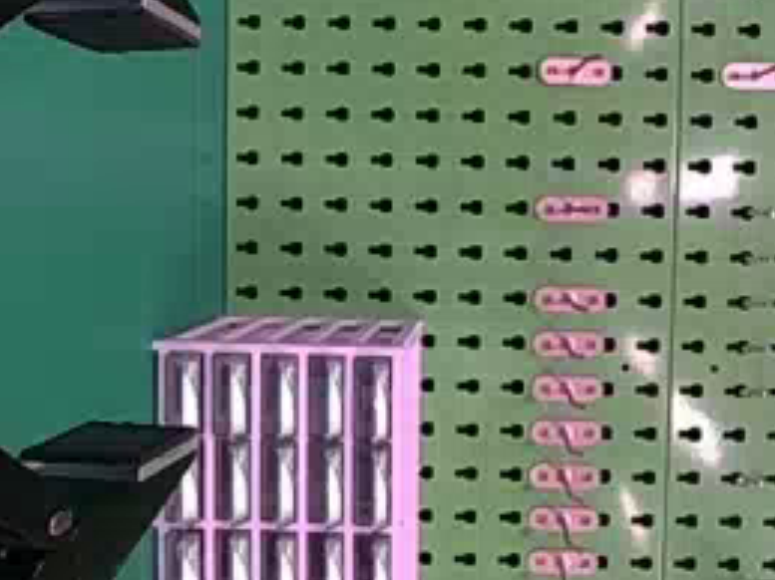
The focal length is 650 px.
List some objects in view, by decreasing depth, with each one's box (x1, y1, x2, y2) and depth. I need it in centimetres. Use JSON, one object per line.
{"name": "pink pegboard hook", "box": [530, 463, 601, 493], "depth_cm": 72.5}
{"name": "pink pegboard hook", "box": [530, 505, 601, 535], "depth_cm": 72.2}
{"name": "pink pegboard hook", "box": [533, 332, 607, 359], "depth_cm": 71.9}
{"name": "pink pegboard hook", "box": [533, 374, 604, 407], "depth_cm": 71.9}
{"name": "pink pegboard hook", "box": [530, 419, 604, 454], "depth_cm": 71.8}
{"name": "pink pegboard hook", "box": [536, 287, 616, 314], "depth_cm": 71.7}
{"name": "pink pegboard hook", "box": [536, 197, 616, 224], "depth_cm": 71.1}
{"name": "pink pegboard hook", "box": [539, 57, 616, 87], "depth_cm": 70.5}

